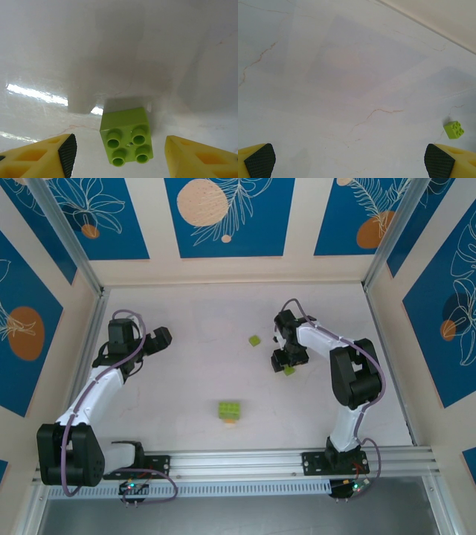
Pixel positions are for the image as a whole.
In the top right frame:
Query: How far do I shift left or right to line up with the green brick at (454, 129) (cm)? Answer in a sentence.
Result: The left/right displacement of the green brick at (454, 129) relative to the tool tip is 24 centimetres to the right.
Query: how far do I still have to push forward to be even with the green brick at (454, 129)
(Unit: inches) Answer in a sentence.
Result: For the fingertips to be even with the green brick at (454, 129), the arm must advance 9 inches.
